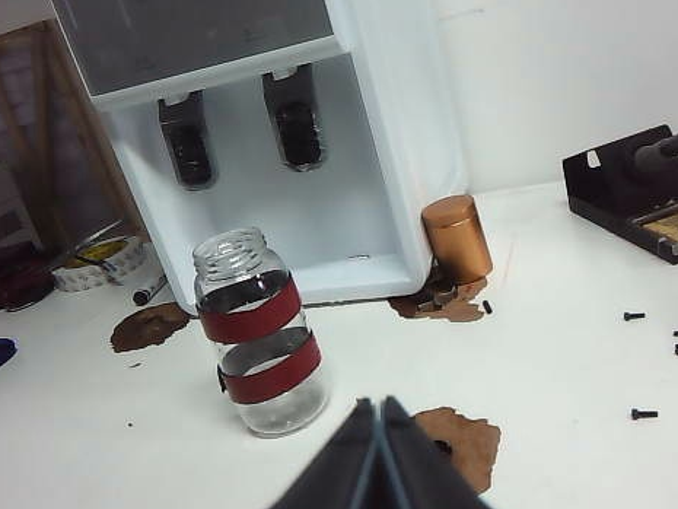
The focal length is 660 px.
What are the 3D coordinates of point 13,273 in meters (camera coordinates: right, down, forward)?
(-0.417, 0.024, 0.875)

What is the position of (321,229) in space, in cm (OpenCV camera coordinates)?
(-1.6, -2.3, 61.9)

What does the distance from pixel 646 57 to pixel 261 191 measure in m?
0.404

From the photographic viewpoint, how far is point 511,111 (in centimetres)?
71.4

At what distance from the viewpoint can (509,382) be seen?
1.367ft

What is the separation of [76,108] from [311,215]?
77.73 inches

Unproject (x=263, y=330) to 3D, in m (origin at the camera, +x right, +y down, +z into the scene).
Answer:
(-0.046, 0.046, 0.404)

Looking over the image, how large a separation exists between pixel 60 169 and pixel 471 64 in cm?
211.4

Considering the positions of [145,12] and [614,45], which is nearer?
[145,12]

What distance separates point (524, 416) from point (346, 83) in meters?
0.286

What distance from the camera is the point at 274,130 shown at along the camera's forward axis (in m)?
0.530

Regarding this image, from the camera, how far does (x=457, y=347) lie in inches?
18.54

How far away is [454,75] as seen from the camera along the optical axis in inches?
27.98

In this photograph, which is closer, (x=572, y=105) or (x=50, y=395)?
(x=50, y=395)

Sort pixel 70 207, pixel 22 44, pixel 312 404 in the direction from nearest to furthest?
pixel 312 404, pixel 22 44, pixel 70 207

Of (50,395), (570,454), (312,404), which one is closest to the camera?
(570,454)

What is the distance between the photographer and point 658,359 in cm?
39.6

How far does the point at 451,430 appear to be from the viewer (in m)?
0.389

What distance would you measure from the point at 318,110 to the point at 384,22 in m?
0.086

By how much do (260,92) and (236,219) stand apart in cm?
13.4

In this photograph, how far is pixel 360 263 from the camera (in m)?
0.609

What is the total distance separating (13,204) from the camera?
7.614 ft

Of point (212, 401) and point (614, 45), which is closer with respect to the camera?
point (212, 401)
